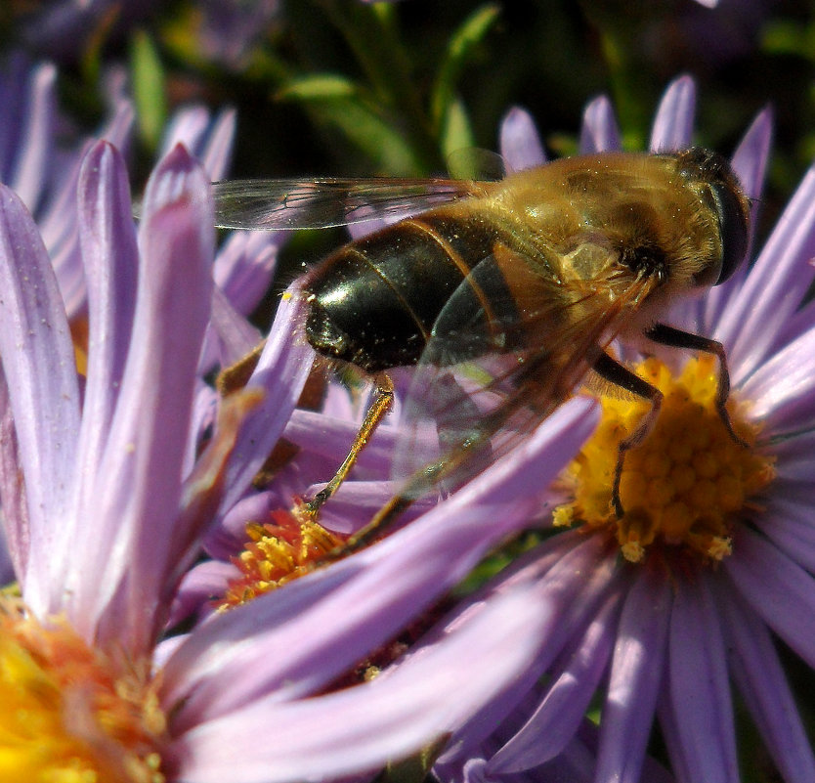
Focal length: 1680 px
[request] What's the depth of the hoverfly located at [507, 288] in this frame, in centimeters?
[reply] 5.2
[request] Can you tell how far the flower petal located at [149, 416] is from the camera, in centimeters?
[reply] 4.5
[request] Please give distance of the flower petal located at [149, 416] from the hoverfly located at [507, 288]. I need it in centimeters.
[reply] 1.3
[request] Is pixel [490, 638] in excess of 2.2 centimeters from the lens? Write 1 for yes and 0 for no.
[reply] 1
